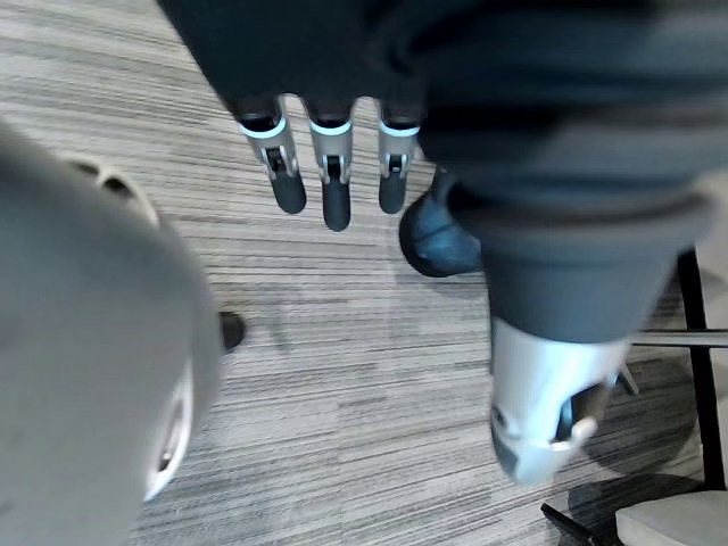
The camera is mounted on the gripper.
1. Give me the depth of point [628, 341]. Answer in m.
Approx. 0.067 m
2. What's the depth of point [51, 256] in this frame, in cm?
Approx. 8.6 cm
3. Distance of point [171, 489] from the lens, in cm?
Approx. 46.9 cm
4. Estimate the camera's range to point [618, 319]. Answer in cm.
Approx. 6.1 cm
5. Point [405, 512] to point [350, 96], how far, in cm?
Approx. 69.2 cm
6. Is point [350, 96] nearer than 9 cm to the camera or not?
Yes
